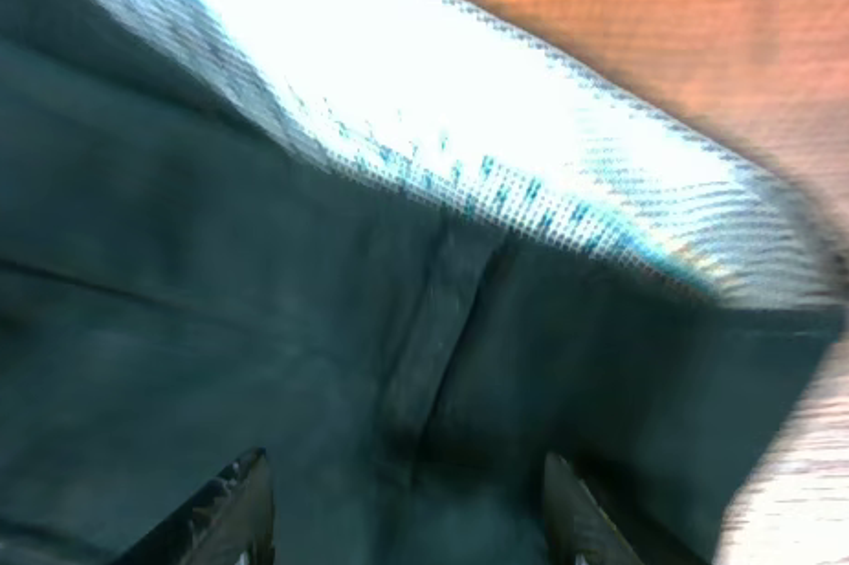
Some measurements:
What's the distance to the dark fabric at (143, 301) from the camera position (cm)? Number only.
15.9
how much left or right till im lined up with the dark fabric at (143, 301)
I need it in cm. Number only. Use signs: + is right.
-7.5
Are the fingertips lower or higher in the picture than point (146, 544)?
higher
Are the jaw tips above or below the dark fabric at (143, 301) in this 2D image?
below
